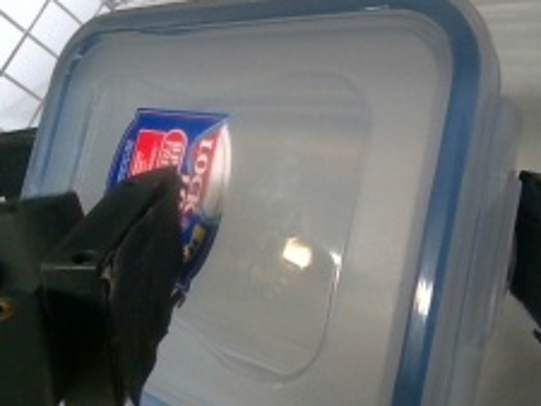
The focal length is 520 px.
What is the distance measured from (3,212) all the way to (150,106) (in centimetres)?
3.6

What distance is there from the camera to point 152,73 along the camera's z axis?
11.1cm

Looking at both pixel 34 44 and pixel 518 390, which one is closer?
pixel 518 390

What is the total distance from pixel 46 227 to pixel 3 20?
41.2 centimetres

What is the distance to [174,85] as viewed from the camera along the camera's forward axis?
104 millimetres

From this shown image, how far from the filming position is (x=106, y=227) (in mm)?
72

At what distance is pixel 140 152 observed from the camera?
0.359 feet

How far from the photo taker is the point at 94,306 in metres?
0.064

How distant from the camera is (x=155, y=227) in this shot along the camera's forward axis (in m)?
0.079

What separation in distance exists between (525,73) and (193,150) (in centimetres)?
11.1

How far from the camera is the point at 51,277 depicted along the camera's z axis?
63 mm

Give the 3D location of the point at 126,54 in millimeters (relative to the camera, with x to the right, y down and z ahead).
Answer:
(-33, -34, 119)

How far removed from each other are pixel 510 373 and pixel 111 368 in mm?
93

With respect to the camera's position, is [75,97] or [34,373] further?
[75,97]

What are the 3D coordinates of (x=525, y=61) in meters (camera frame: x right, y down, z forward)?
(0.078, -0.044, 0.156)

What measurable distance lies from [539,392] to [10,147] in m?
0.163

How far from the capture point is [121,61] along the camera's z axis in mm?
120

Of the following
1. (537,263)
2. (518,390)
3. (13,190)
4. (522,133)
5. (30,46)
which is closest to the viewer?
(537,263)

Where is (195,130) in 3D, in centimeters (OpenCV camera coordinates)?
(-1.4, -1.4, 9.9)

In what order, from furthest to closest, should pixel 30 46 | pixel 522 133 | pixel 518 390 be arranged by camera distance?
1. pixel 30 46
2. pixel 522 133
3. pixel 518 390

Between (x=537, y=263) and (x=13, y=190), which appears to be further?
(x=13, y=190)

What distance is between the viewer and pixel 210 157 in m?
0.096
